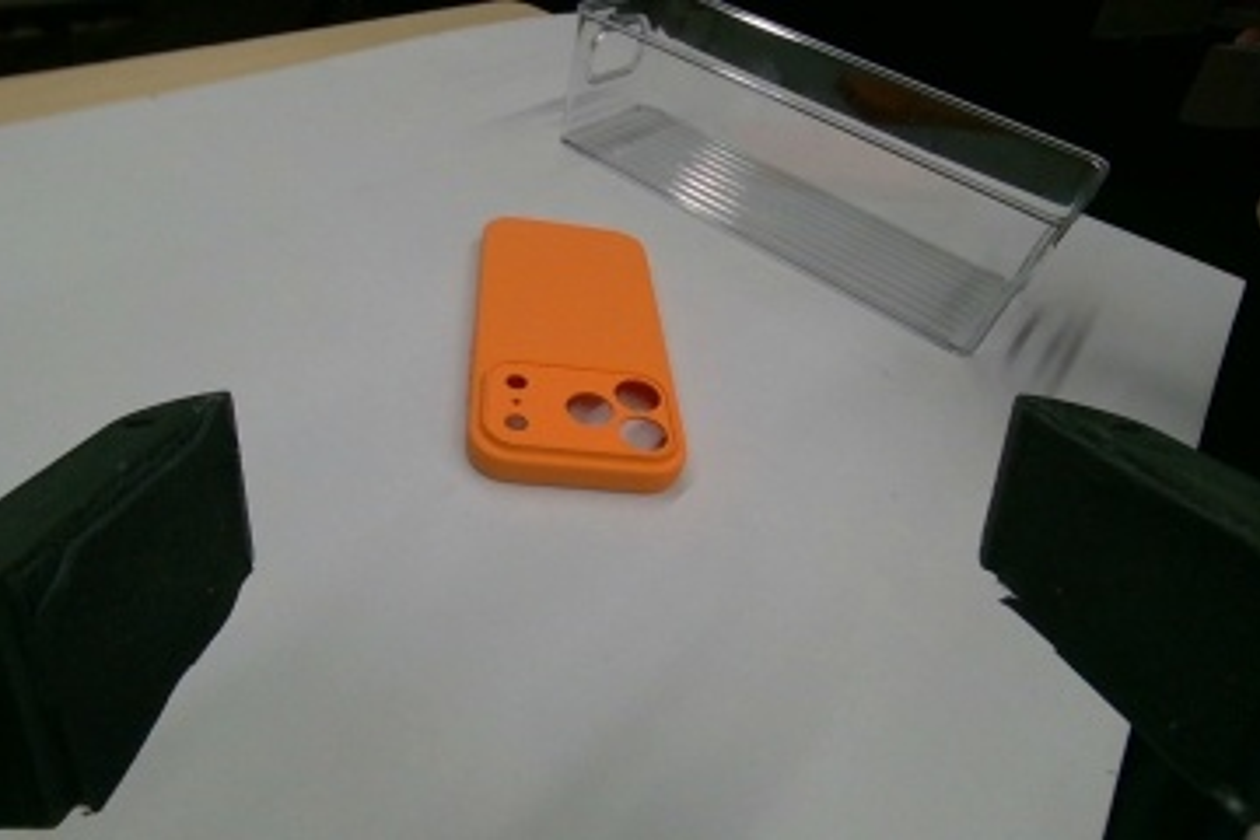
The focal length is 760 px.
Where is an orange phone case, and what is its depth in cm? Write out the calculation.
Pixel: (575, 411)
Opposite edges: (473, 347), (665, 361)
Size in the image = √((665 − 473)² + (361 − 347)²) = 193 px
Actual size ≈ 7.3 cm
Distance from the camera = focal length × actual size ÷ size in the image = 760 × 7.3 ÷ 193 = 28.7 cm
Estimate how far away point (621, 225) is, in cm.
38.7
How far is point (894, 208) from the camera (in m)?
0.446
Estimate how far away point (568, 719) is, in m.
0.198
